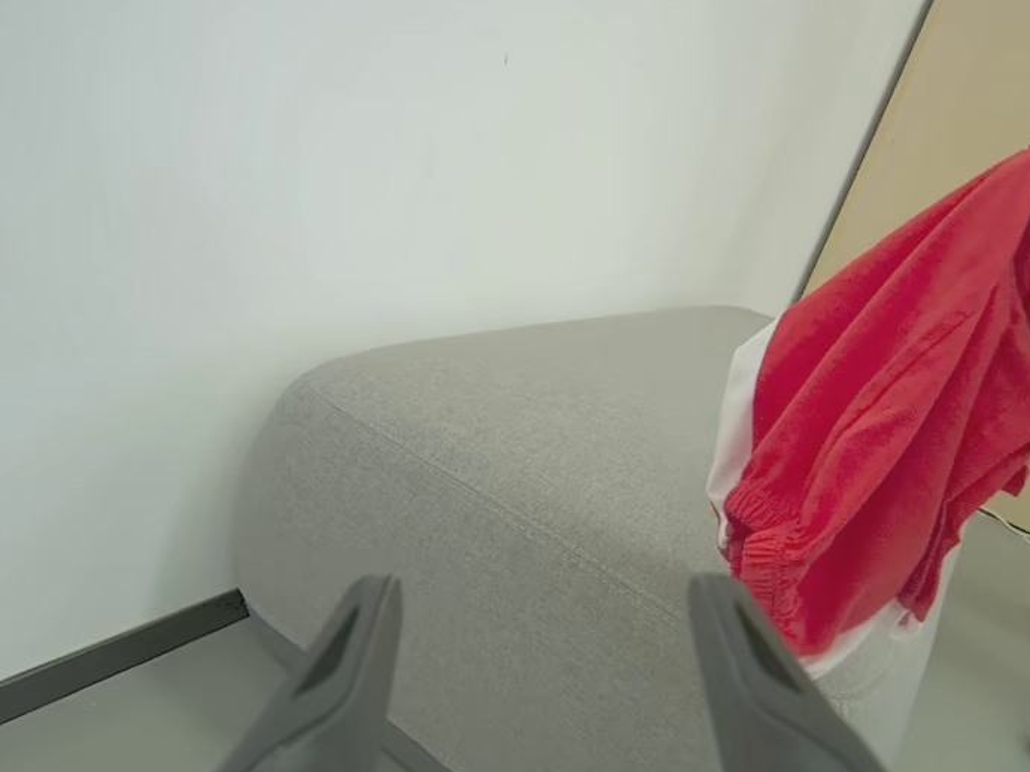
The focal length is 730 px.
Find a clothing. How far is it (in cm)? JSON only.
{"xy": [927, 373], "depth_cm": 27.5}
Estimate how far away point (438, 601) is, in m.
0.514
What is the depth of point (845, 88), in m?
1.362
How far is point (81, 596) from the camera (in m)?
0.611
